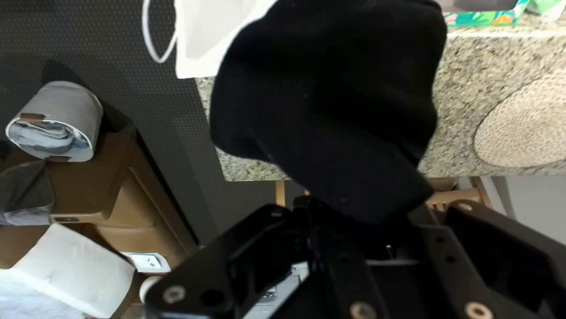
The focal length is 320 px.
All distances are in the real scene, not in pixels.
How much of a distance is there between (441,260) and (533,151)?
106.9cm

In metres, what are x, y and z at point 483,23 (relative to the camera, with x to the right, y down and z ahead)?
(0.392, -0.270, 0.641)

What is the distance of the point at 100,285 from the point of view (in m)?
2.417

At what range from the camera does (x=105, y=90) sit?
1.896m

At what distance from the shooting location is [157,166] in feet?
8.086

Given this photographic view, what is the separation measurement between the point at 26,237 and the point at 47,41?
46.90 inches

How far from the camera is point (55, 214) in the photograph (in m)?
1.588

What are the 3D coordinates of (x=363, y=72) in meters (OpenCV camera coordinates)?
(0.027, -0.031, 0.113)

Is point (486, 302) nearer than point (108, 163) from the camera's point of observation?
Yes

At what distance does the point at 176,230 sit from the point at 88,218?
1227mm

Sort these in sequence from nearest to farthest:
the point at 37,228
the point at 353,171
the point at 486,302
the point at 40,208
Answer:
the point at 486,302, the point at 353,171, the point at 40,208, the point at 37,228

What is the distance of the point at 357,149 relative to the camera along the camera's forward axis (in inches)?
4.22

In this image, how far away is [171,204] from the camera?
2752 millimetres

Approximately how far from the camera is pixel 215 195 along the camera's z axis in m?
2.797

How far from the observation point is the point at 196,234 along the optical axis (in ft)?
10.961

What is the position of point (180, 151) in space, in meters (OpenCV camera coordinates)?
(-0.757, -0.061, 2.337)

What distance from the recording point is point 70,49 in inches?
66.40

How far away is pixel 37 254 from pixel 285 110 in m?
2.507

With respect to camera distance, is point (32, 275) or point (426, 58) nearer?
point (426, 58)

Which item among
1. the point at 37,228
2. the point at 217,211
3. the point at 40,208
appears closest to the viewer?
the point at 40,208

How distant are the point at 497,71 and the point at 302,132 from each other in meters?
0.776

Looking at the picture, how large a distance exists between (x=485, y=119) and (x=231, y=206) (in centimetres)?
240.7

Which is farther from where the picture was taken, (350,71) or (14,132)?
(14,132)
